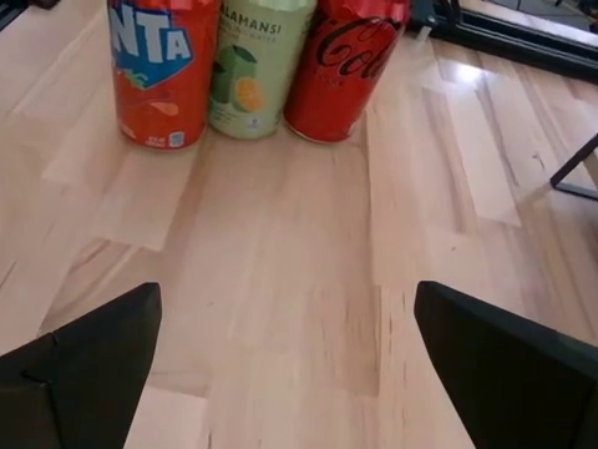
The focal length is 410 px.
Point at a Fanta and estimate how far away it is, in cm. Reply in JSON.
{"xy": [162, 29], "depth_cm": 22.2}
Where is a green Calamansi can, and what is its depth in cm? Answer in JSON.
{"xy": [262, 24], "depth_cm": 24.8}
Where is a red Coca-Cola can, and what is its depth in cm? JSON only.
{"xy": [359, 25], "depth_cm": 26.1}
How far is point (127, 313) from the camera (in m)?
0.085
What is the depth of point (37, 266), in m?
0.229
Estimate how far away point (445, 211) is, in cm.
32.7
